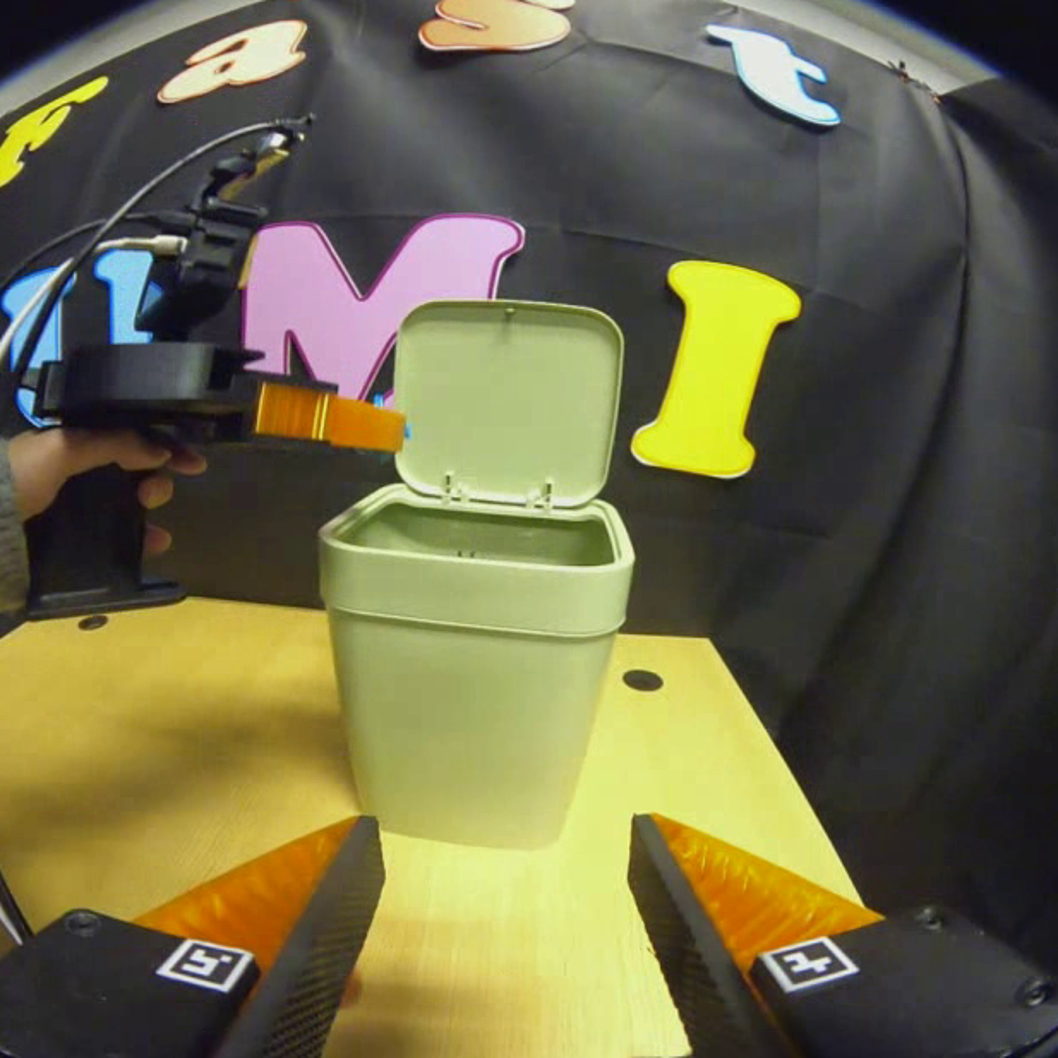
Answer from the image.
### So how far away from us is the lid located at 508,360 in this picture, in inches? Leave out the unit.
17

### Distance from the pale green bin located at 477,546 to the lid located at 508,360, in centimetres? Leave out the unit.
19

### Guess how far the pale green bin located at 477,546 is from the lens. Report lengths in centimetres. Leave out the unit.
51

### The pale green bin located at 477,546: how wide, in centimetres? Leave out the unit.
18

